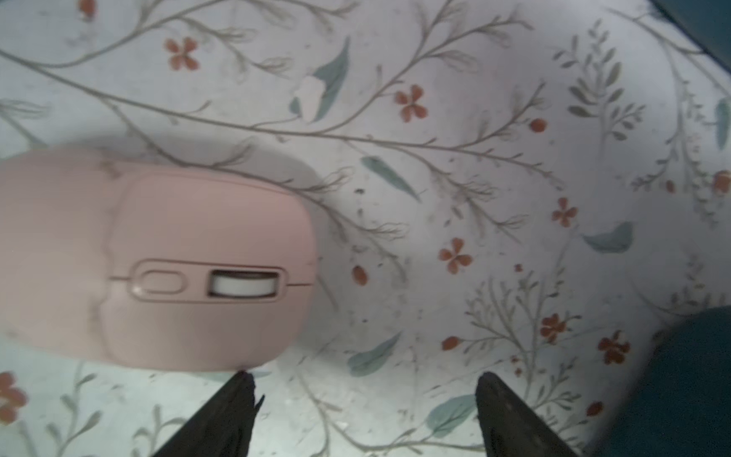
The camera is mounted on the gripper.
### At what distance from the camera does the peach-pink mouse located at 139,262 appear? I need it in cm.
7.8 centimeters

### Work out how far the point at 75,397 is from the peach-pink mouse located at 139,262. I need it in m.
0.073 meters

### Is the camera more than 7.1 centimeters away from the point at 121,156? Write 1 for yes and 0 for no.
1

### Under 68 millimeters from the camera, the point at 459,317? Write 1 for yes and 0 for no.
0

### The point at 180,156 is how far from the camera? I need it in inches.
4.2 inches

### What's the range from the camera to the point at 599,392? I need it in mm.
139 millimeters

